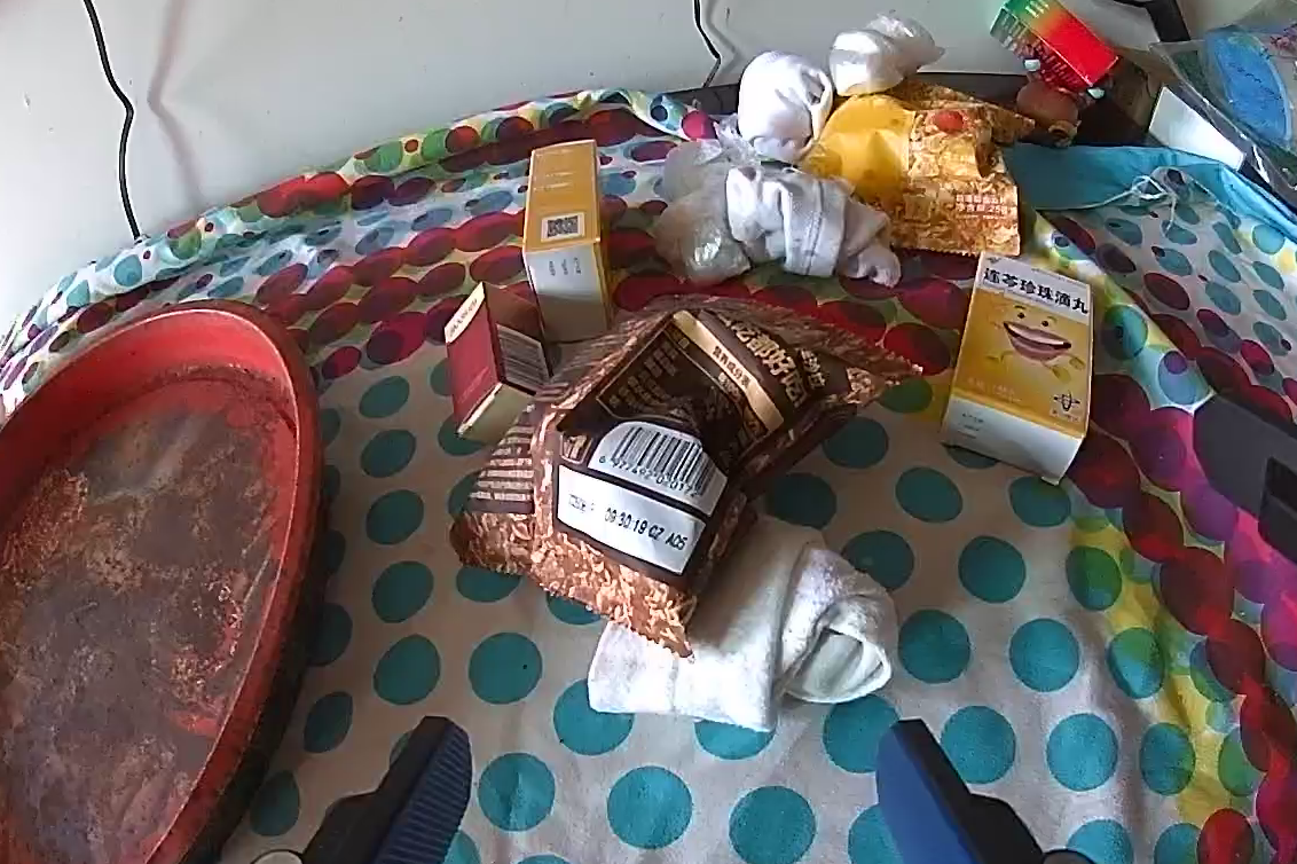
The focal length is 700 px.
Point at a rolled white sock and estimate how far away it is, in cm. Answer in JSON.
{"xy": [776, 637], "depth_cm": 16.9}
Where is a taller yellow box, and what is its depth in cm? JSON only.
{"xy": [565, 237], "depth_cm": 25.0}
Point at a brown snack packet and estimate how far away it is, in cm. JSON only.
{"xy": [671, 441], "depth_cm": 18.3}
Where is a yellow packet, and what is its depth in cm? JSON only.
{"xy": [921, 173], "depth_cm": 28.5}
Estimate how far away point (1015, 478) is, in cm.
23.7
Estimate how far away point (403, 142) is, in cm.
34.1
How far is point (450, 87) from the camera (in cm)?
37.8
